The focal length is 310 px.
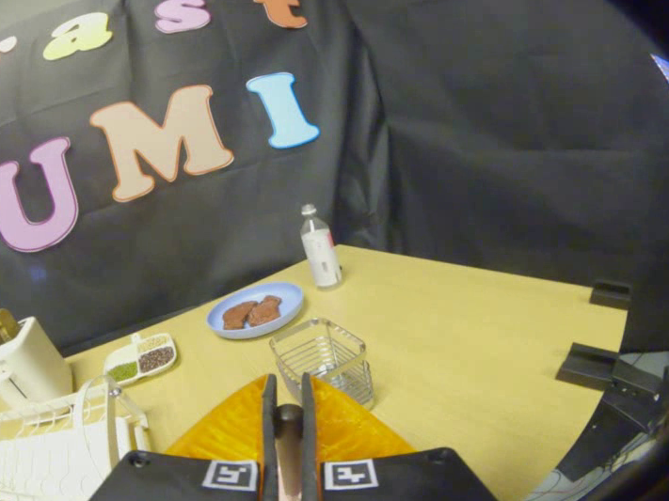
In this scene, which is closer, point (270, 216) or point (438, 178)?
point (270, 216)

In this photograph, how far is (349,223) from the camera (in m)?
1.094

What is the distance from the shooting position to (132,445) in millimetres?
246

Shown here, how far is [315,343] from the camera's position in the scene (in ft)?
1.194

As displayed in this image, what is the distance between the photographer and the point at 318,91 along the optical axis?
966 mm

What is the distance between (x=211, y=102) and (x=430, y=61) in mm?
758

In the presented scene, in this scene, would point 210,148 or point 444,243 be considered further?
point 444,243

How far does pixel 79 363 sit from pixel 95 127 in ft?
2.266

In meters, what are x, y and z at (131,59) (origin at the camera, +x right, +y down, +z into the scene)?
(-0.554, -0.654, 0.570)

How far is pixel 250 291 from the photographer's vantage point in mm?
694

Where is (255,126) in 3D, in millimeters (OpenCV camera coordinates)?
(-231, -442, 854)

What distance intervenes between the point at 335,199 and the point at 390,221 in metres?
0.263

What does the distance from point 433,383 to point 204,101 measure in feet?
3.093

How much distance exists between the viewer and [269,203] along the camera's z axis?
0.913m

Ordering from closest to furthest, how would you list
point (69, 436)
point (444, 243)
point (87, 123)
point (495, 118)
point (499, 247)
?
point (69, 436) < point (87, 123) < point (495, 118) < point (499, 247) < point (444, 243)

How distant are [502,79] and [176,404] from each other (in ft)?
3.968

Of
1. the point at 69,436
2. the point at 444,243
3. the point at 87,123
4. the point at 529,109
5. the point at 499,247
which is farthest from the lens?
the point at 444,243

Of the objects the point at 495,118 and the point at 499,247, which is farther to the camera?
the point at 499,247

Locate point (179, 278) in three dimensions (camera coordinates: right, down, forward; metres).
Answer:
(-0.430, 0.089, 0.778)

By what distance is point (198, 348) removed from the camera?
0.526 m

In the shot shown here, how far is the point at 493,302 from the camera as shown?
453 mm

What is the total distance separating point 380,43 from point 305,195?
2.580 ft

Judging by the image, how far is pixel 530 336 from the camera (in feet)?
1.100
